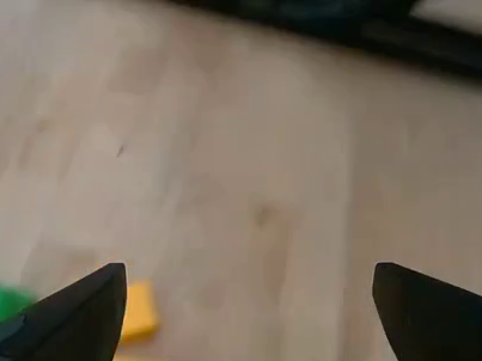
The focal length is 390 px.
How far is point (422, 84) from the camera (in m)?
0.412
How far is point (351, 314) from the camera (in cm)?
29.4
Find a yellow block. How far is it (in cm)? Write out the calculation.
Position in the image: (141, 320)
Endpoints: (139, 282), (139, 337)
Span in the image = 337 - 282 = 55 px
Actual span ~ 3.7 cm
Depth = focal length * actual span / span in the image = 390 * 3.7 / 55 = 26.2 cm
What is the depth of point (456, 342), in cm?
7.5
